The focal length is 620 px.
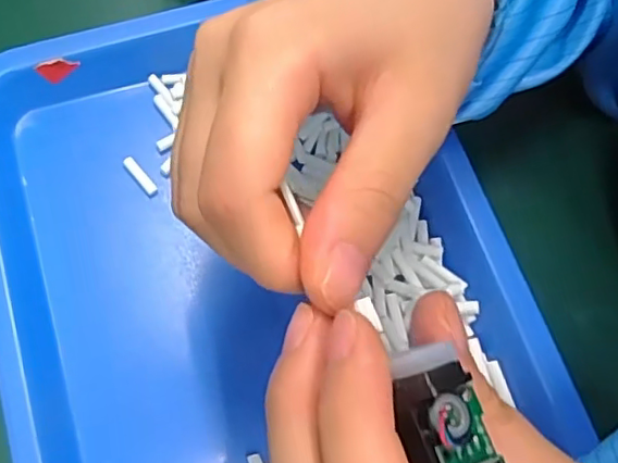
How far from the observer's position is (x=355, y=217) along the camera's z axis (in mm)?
140

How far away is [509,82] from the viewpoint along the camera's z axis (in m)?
0.214

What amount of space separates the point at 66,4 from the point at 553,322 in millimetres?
310

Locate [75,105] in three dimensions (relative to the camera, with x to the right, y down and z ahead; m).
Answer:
(-0.121, -0.066, 0.307)

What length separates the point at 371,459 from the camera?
11.1cm

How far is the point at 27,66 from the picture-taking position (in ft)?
0.929

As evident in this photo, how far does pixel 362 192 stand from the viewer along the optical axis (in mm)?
141

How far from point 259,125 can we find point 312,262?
0.032 m

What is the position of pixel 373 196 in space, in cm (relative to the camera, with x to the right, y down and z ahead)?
(1.3, -0.8, 14.2)

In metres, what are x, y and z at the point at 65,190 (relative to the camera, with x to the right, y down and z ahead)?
(-0.122, -0.021, 0.295)

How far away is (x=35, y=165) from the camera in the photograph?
29.3 centimetres

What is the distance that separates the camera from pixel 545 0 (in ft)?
0.690

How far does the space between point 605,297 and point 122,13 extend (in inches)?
11.47

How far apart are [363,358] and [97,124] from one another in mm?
236

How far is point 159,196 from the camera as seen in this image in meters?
0.298

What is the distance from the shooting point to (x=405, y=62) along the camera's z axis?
156 mm
